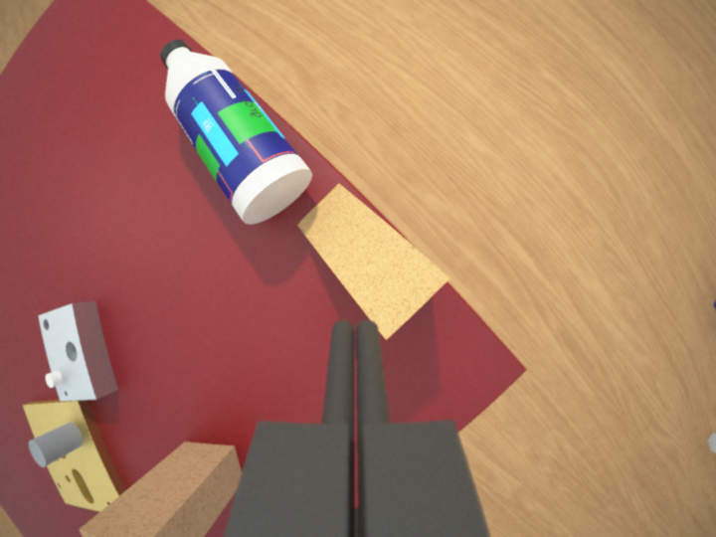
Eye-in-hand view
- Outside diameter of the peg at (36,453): 3.4 centimeters
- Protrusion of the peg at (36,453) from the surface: 6.7 centimeters
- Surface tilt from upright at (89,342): 0°
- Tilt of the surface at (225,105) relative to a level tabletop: 22°
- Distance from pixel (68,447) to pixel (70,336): 14.3 centimeters
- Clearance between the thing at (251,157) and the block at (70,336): 20.6 centimeters
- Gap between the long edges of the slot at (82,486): 2.5 centimeters
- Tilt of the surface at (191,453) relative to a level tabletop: 90°
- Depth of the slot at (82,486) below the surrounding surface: 0.9 centimeters
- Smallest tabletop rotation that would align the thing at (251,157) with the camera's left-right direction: 53°
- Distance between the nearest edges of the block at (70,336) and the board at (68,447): 0.5 centimeters
